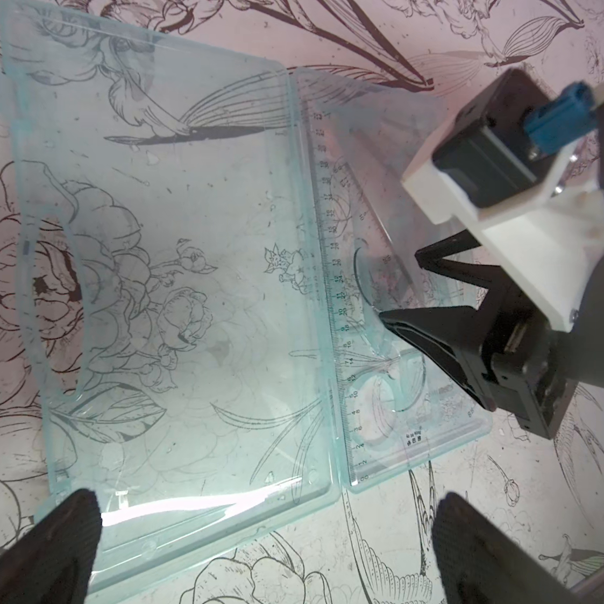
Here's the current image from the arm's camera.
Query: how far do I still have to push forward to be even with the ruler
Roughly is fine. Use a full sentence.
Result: Moving straight along its axis, the tool tip reaches the level of the ruler after 5 inches.
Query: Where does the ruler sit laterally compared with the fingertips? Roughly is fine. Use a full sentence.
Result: The sideways correction needed to align the end effector with the ruler is 4 inches right.
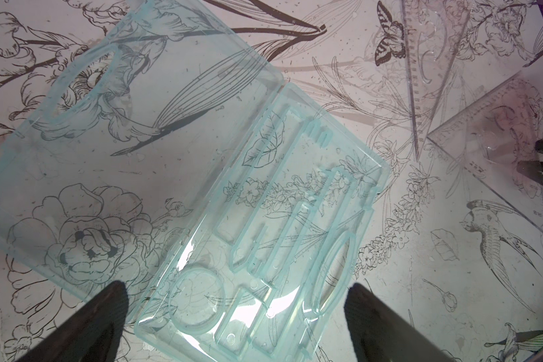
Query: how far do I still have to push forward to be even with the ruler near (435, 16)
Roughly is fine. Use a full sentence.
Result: Moving straight along its axis, the tool tip reaches the level of the ruler near (435, 16) after 12 inches.
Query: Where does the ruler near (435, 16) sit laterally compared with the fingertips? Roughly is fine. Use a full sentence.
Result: The sideways correction needed to align the end effector with the ruler near (435, 16) is 11 inches right.
